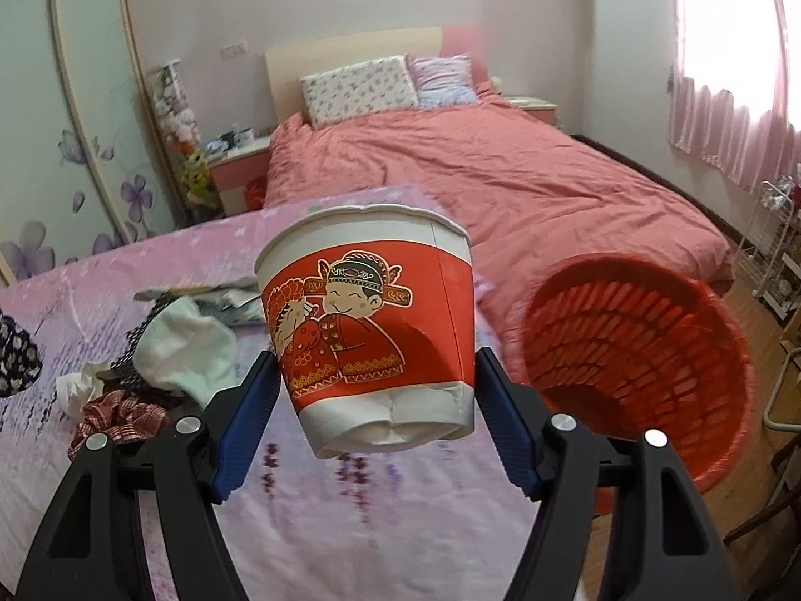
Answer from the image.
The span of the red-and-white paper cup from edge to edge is 7 centimeters.
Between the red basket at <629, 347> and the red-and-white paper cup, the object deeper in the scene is the red basket.
